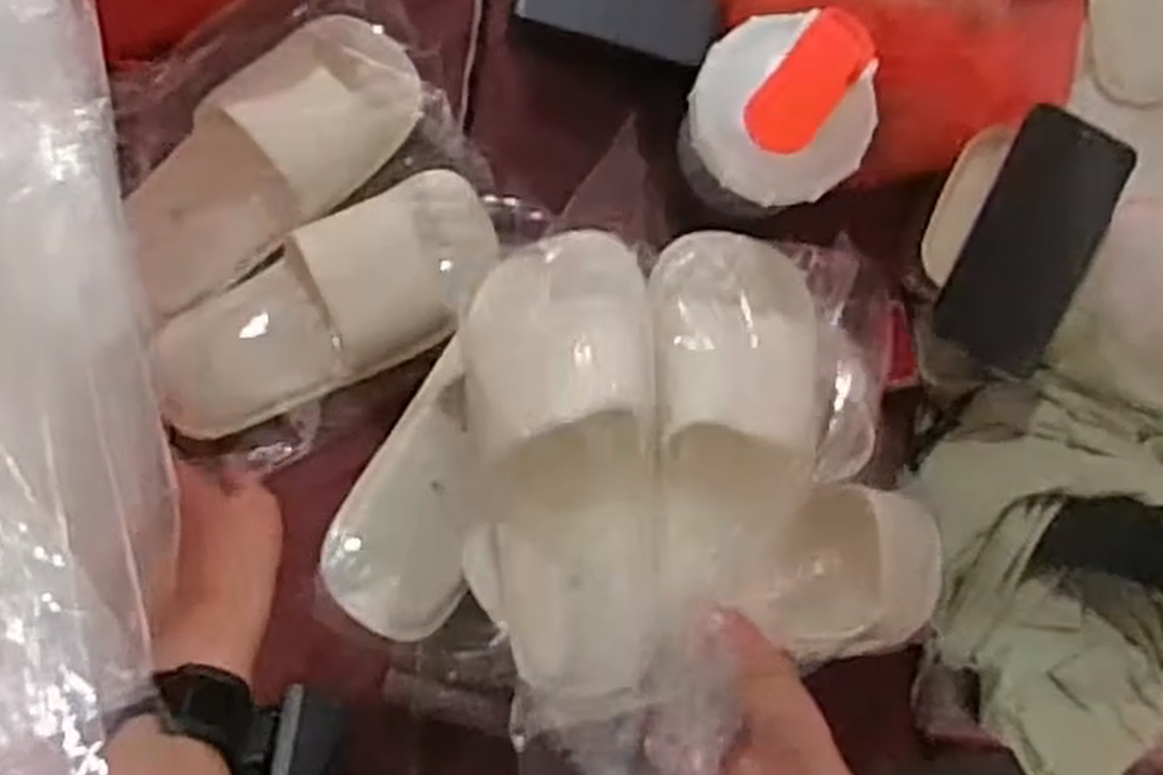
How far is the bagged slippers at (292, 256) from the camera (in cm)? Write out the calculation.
Edges: (153, 376), (486, 202)
Physical span ≈ 23.8 cm
Span in pixels = √((486 - 153)² + (376 - 202)²) = 376 px
Focal length ≈ 1070 px
Depth = focal length · physical span / span in pixels = 1070 · 23.8 / 376 = 67.7 cm
